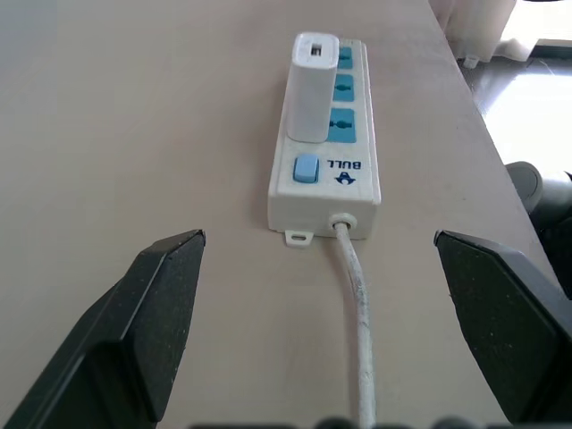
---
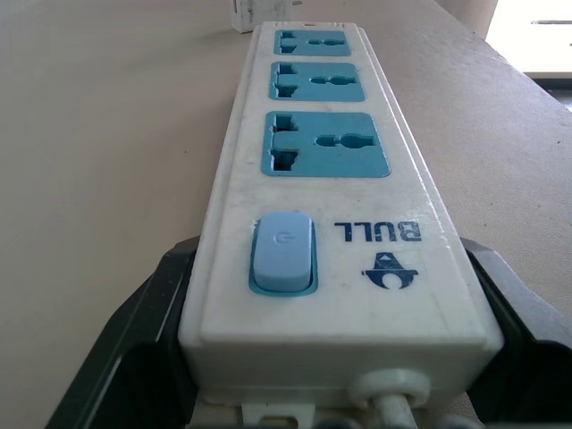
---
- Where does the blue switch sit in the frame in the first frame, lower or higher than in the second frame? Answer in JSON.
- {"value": "higher"}
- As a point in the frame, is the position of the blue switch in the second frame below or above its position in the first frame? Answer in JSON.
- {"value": "below"}
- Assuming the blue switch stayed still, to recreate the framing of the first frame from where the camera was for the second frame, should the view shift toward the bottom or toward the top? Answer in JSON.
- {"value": "toward the bottom"}
